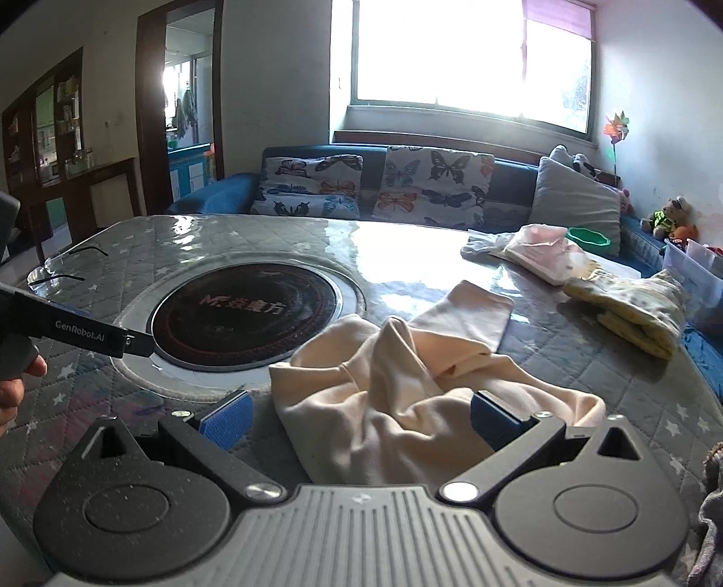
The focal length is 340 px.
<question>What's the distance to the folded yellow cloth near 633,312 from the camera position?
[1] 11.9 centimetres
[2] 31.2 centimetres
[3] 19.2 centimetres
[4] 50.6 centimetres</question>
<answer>[2]</answer>
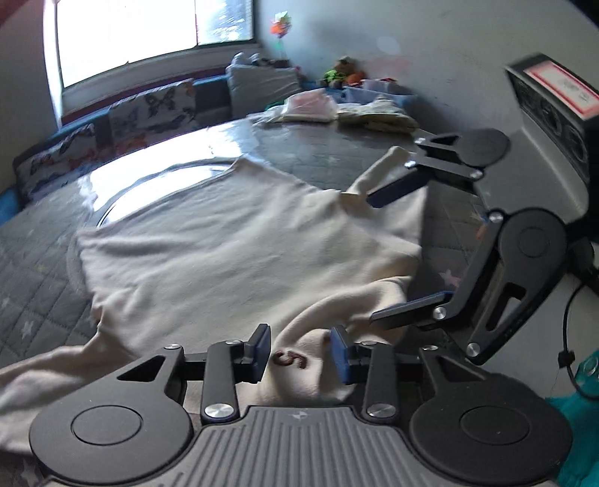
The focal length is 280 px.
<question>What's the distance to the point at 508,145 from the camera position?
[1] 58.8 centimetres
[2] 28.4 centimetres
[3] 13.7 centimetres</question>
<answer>[3]</answer>
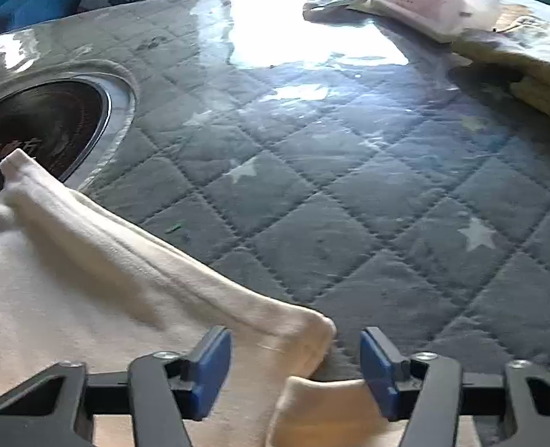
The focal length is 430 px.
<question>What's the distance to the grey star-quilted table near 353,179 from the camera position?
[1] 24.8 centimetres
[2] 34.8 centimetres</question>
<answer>[1]</answer>
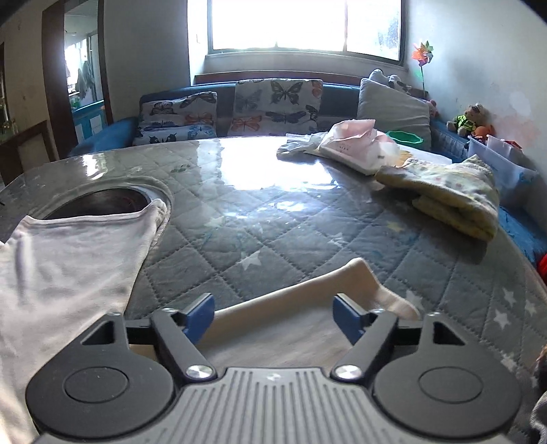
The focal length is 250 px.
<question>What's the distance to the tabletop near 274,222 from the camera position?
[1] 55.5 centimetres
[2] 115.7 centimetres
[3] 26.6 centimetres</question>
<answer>[3]</answer>
